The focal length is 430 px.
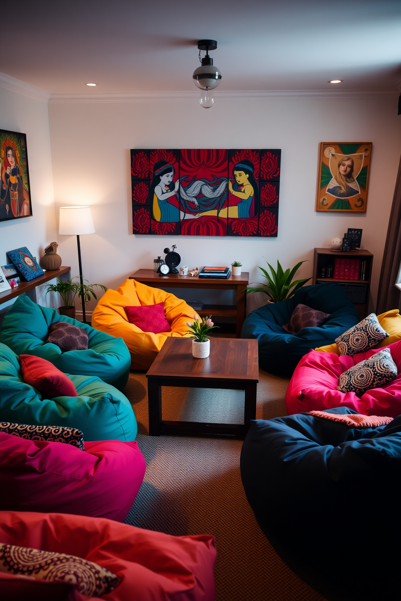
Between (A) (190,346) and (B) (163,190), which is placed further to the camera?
(B) (163,190)

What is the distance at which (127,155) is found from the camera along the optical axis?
4.93m

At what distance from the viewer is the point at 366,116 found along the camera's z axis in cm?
451

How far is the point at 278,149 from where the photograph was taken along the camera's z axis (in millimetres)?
4691

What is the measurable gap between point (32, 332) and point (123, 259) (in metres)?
2.06

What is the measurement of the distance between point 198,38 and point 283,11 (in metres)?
0.68

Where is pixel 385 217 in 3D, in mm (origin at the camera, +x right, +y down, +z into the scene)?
(2014, -898, 4707)

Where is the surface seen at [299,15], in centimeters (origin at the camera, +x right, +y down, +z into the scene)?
(55, -157, 239)

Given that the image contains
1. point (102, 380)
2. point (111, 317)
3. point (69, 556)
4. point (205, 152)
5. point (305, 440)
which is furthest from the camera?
point (205, 152)

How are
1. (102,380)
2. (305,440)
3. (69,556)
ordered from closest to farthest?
(69,556)
(305,440)
(102,380)

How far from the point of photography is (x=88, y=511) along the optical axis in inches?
67.9

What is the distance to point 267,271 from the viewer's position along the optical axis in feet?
16.5

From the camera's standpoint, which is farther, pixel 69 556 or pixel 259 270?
pixel 259 270

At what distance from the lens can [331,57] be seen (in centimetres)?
323

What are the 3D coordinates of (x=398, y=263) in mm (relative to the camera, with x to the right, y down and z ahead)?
(1859, -347, 4062)

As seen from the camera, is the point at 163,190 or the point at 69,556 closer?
the point at 69,556

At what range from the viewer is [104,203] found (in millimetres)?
5078

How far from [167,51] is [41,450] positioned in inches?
110

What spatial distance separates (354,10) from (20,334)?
9.68 feet

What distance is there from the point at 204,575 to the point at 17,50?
3.44 meters

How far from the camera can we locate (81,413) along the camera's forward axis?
2.30m

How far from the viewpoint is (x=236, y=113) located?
4680 millimetres

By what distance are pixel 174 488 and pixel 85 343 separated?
4.84ft
